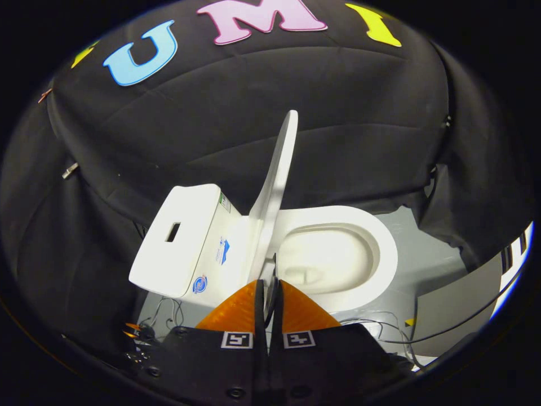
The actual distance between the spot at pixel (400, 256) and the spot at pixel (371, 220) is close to 20.6 in.
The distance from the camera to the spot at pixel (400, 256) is 30.1 in.
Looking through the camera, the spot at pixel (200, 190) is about 21.6 in away.
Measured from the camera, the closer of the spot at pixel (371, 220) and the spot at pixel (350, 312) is the spot at pixel (371, 220).
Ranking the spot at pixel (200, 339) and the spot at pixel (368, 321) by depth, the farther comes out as the spot at pixel (368, 321).
